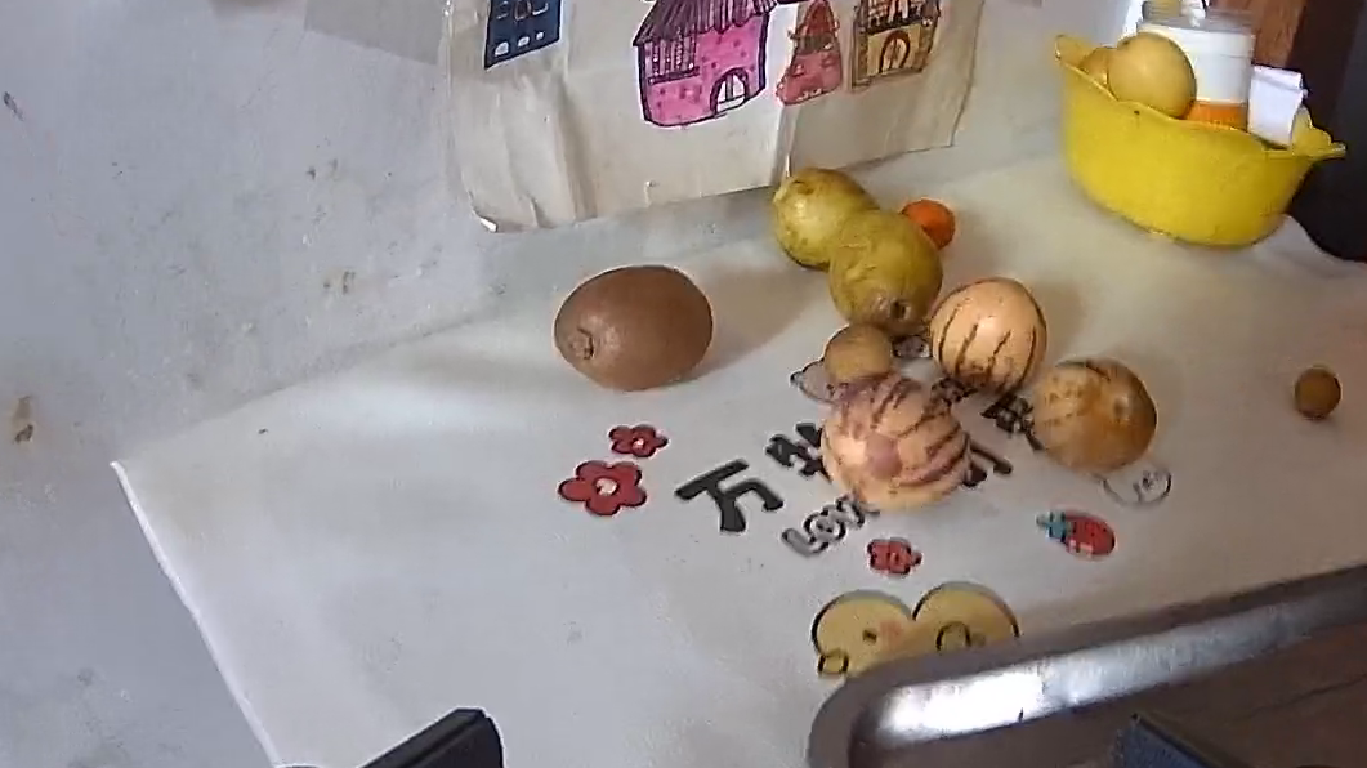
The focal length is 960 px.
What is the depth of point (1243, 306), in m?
0.546
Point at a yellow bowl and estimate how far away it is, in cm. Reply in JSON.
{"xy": [1209, 184], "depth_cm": 55.1}
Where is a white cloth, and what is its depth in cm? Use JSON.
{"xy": [371, 545], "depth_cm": 29.7}
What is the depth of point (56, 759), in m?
0.337
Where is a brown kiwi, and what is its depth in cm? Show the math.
Pixel: (629, 330)
Endpoints: (554, 328), (713, 328)
Span in the image = 713 - 554 = 159 px
True span: about 6.4 cm
Depth = focal length * true span / span in the image = 960 * 6.4 / 159 = 38.6 cm
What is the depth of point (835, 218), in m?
0.462
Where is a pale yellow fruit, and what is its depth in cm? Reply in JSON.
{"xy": [1152, 74], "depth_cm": 51.3}
